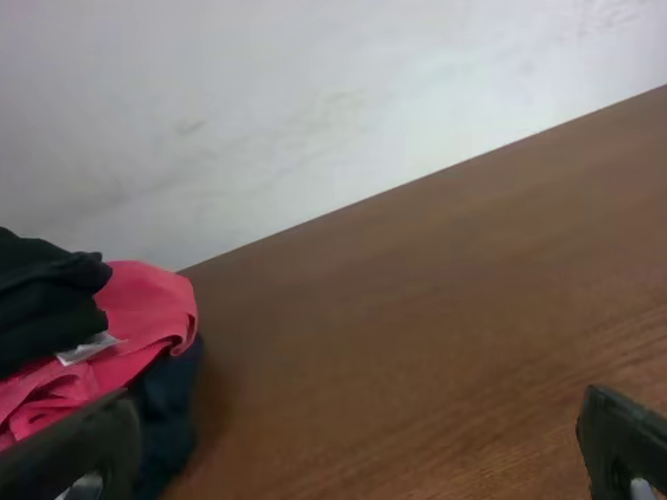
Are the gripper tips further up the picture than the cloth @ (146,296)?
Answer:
No
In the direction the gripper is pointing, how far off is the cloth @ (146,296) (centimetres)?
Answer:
Approximately 22.5 cm
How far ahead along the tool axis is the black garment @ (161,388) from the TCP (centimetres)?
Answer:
Approximately 16.2 cm
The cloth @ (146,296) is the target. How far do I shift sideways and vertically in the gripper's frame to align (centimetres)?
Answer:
Left 16.7 cm, down 11.2 cm
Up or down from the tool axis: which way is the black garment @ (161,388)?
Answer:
Down
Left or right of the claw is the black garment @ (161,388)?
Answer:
Left
